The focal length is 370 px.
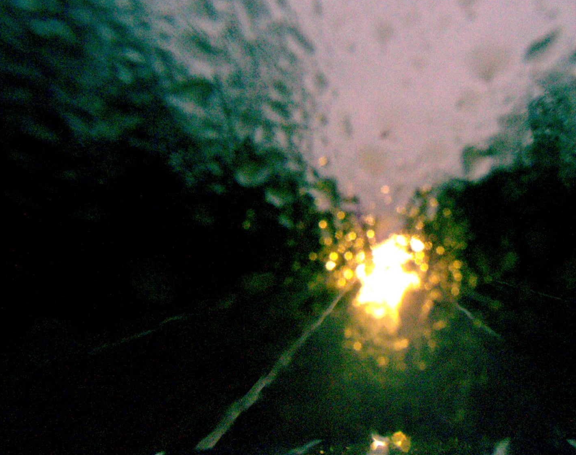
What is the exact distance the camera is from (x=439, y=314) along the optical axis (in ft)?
27.6

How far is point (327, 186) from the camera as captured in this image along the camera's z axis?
41.4 metres

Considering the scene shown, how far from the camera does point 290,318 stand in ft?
33.0

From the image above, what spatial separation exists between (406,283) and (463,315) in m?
7.82

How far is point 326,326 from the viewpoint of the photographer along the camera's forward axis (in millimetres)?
8042

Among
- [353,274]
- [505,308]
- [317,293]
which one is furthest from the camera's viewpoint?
[353,274]

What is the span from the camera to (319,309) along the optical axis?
11.0 metres

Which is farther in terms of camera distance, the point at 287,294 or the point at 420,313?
the point at 287,294

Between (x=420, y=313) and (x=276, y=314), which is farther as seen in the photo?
(x=276, y=314)

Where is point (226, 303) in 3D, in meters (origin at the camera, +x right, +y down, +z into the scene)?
(-2.22, 2.83, 14.55)

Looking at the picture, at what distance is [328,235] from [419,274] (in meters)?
41.1

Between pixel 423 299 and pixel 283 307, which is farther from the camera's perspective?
pixel 283 307

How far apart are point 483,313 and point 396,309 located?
222cm

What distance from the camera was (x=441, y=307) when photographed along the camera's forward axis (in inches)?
365

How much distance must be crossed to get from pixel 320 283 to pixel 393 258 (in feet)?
47.3

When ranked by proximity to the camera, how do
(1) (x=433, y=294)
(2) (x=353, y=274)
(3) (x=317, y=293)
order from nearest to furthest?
(1) (x=433, y=294) < (3) (x=317, y=293) < (2) (x=353, y=274)

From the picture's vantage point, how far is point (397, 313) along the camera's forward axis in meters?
8.75

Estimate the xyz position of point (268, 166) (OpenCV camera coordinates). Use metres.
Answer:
(-0.96, -3.14, 20.28)

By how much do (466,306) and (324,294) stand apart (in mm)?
6316

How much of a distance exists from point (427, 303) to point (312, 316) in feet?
10.8

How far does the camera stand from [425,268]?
26468 millimetres

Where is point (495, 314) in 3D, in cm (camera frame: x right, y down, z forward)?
(488, 208, 795)

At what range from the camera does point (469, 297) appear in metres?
11.1
